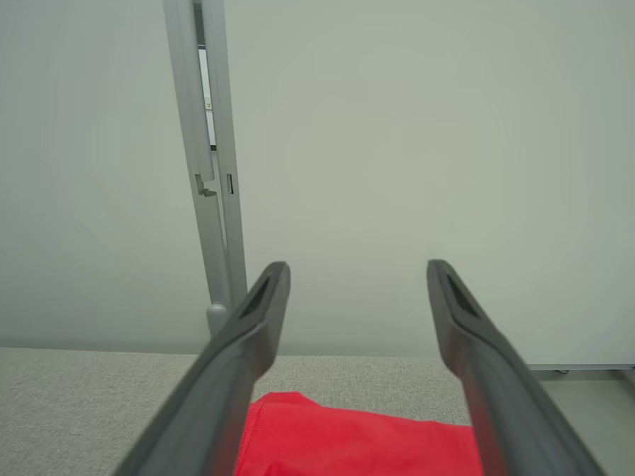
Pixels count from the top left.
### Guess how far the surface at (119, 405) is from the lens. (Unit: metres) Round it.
0.33

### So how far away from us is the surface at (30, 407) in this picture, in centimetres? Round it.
32

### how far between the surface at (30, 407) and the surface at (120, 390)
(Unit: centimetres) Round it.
7

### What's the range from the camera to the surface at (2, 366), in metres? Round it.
0.36

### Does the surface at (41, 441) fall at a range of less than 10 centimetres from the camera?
nope

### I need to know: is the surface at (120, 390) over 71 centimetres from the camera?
nope

